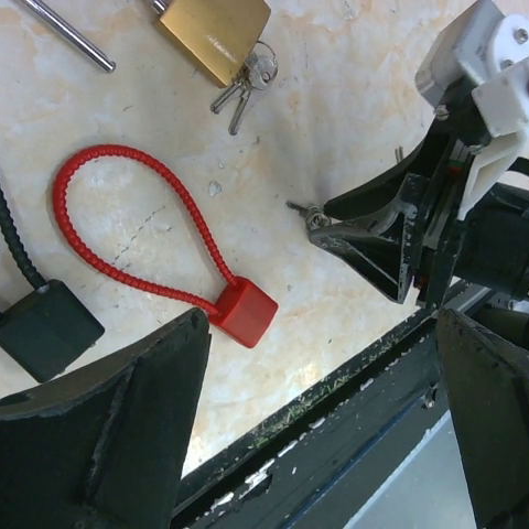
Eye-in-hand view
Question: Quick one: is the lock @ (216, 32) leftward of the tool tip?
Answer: yep

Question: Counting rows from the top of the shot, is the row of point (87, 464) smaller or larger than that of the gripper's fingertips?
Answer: larger

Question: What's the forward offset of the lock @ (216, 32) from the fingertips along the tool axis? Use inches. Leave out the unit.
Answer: 5.9

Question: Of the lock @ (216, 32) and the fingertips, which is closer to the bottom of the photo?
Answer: the fingertips

